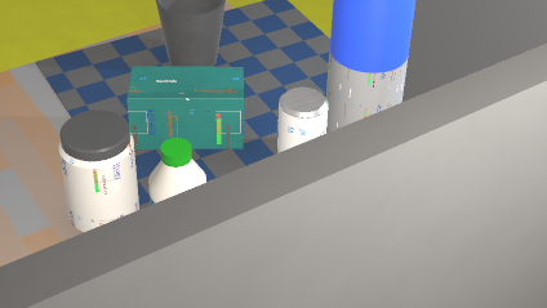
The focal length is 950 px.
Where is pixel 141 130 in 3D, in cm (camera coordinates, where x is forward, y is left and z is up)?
(112.9, 15.6, 2.8)

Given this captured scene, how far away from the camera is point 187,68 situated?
3.761ft

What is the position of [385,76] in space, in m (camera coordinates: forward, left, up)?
(1.021, -0.121, 0.084)

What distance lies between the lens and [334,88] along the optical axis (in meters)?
1.054

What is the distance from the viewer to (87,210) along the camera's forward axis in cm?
100.8

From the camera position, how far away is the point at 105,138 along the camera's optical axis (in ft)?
3.195

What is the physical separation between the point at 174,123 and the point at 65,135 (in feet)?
0.582

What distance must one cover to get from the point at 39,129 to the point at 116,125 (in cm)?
22.3

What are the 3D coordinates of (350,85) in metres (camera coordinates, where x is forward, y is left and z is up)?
(1.033, -0.084, 0.075)

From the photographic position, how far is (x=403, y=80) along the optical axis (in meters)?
1.051

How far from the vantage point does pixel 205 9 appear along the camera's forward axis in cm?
128.1

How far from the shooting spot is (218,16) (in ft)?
4.008

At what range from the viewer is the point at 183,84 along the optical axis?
112.2cm

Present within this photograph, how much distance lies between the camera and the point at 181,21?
47.40 inches
